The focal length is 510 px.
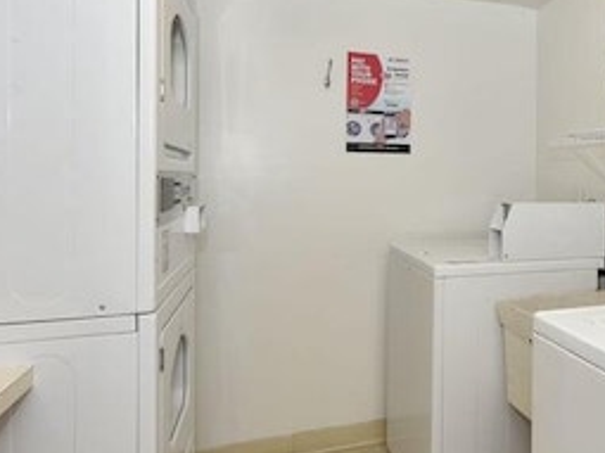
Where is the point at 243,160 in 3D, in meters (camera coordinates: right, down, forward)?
(-0.23, -0.33, 2.59)

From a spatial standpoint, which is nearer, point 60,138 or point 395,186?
point 60,138

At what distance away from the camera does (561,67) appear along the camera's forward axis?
7.72ft

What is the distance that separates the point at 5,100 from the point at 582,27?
2.23 meters

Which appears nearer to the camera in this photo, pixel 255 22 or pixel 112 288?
pixel 112 288

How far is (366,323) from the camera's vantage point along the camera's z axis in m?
2.70

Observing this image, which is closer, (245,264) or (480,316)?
(480,316)

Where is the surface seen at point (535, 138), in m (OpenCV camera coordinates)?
(1.34, -0.50, 2.66)

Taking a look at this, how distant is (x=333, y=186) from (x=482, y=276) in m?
1.01

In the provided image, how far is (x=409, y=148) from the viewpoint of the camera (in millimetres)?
2612

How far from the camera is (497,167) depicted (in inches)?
105

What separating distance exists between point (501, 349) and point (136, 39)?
1555mm

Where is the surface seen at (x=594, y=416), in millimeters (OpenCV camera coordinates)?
(589, 382, 953)

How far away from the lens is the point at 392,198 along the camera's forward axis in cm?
264

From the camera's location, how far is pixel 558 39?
2357 millimetres

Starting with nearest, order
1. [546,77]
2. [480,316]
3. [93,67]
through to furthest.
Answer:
1. [93,67]
2. [480,316]
3. [546,77]

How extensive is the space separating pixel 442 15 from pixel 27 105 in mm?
1966

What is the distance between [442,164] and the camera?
263 cm

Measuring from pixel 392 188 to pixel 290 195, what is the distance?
510mm

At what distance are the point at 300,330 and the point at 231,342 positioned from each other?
0.31 m

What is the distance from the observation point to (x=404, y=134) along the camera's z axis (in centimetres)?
260

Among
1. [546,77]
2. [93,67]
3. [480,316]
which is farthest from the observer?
[546,77]

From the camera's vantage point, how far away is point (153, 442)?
1.47 meters
